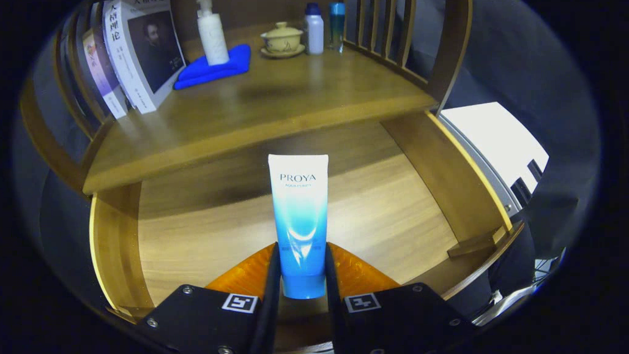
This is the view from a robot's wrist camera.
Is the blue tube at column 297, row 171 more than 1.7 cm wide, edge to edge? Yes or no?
Yes.

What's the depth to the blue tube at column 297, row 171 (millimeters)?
117 mm.

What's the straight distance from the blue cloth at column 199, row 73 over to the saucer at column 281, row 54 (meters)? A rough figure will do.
0.15 m.

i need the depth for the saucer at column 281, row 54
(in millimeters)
323 mm.

